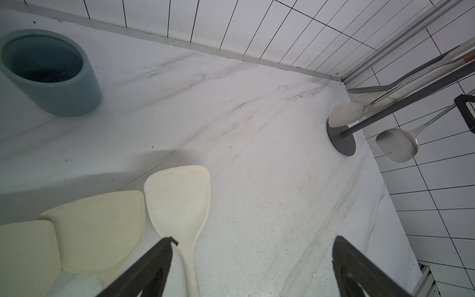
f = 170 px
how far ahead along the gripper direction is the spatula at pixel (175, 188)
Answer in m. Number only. 0.134
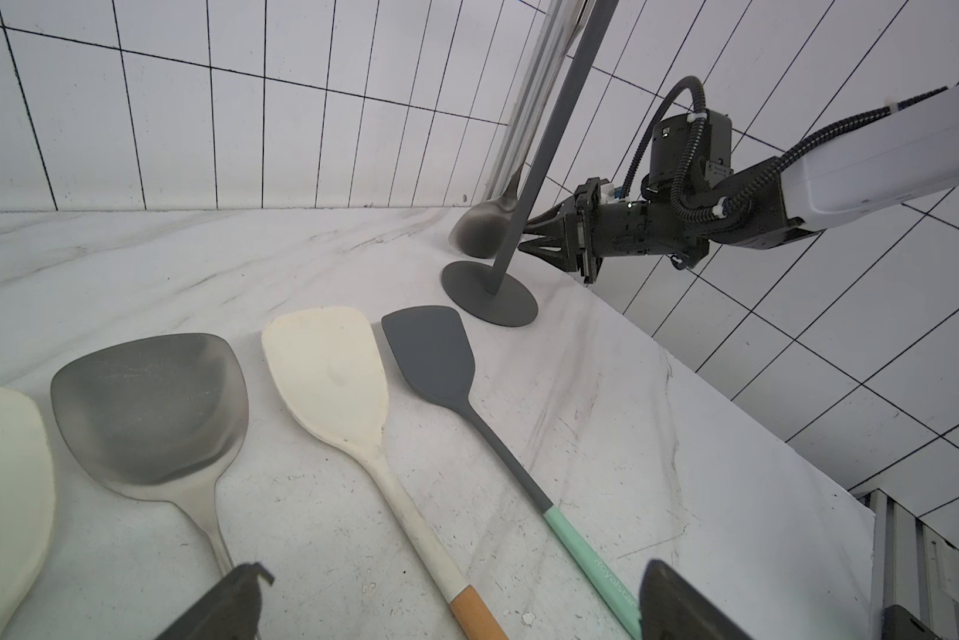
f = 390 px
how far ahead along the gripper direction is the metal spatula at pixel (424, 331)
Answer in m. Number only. 0.283
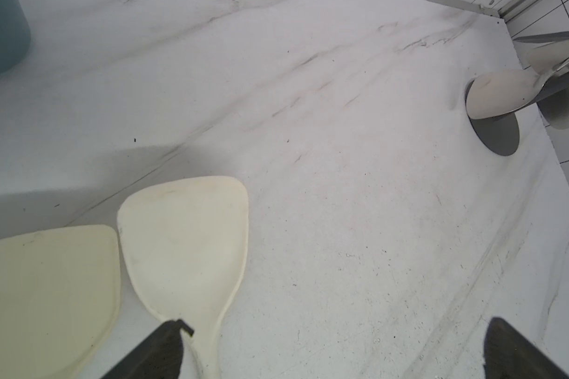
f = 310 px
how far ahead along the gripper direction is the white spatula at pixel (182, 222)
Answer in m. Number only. 0.125
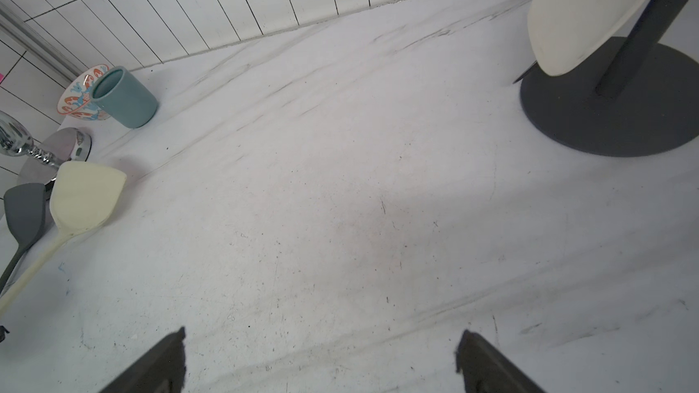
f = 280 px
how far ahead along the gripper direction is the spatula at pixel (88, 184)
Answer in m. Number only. 0.283
